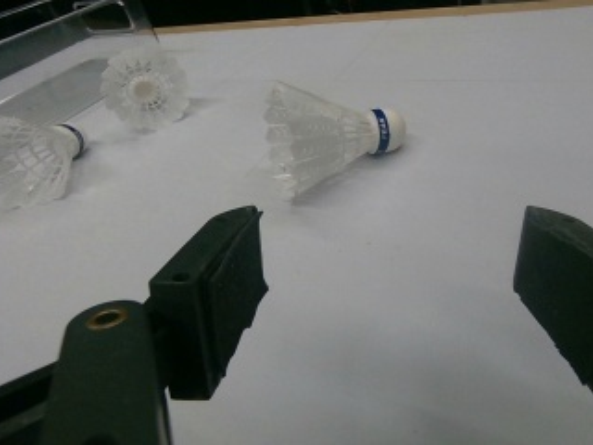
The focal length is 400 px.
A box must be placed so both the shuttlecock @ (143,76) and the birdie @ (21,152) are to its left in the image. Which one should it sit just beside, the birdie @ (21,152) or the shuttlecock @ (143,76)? The shuttlecock
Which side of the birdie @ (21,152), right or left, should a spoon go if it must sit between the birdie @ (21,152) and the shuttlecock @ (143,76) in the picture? Right
